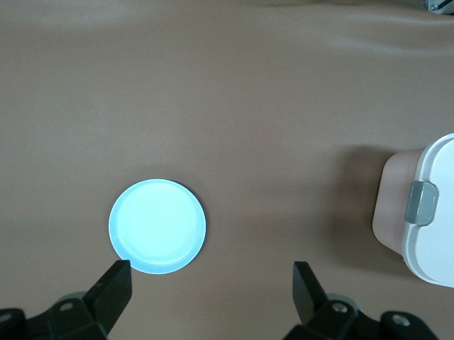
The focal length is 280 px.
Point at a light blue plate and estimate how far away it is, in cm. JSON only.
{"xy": [157, 225], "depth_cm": 54.3}
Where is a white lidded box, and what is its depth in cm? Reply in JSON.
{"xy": [426, 212], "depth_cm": 40.7}
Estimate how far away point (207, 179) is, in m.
0.548
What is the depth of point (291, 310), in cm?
56.5
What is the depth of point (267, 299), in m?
0.562
